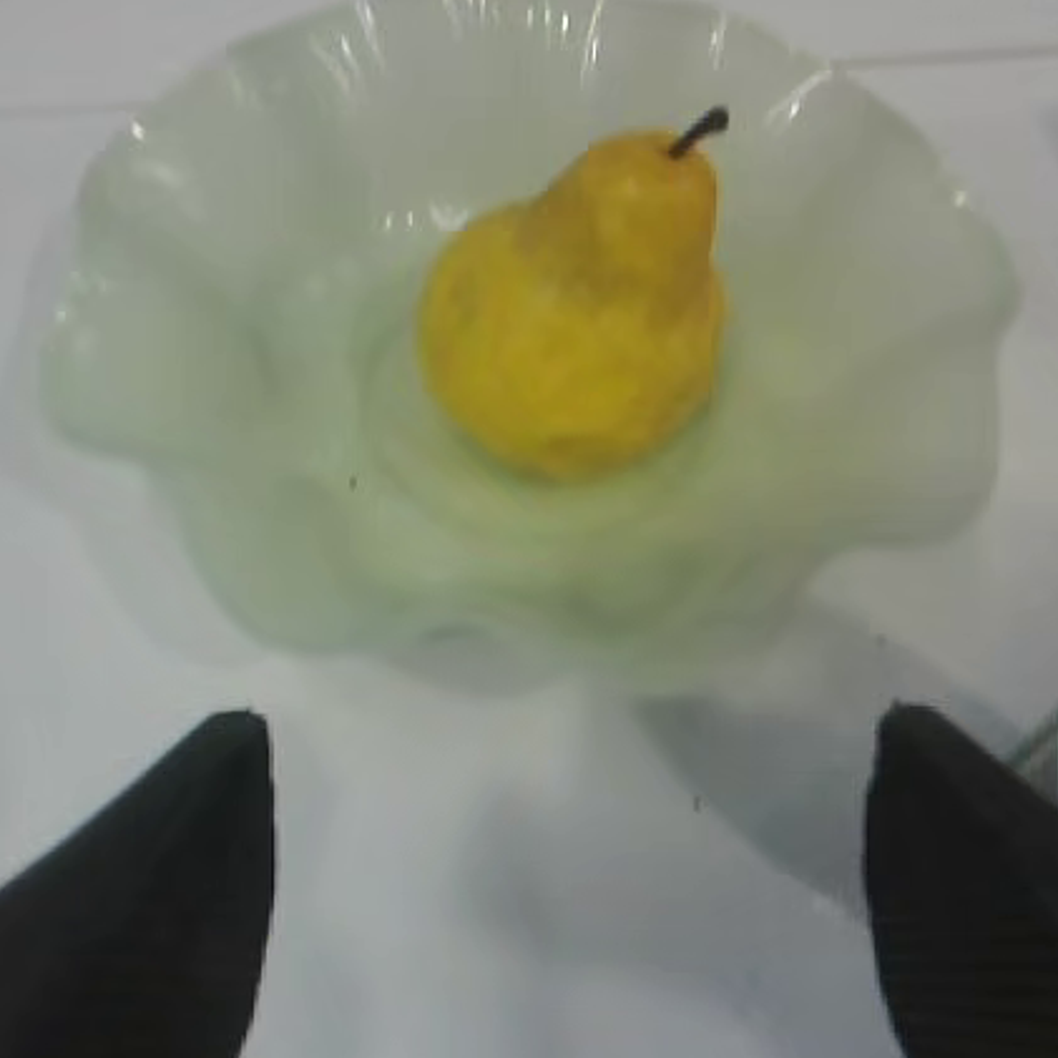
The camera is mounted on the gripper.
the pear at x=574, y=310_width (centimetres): 6.9
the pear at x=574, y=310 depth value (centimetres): 26.2
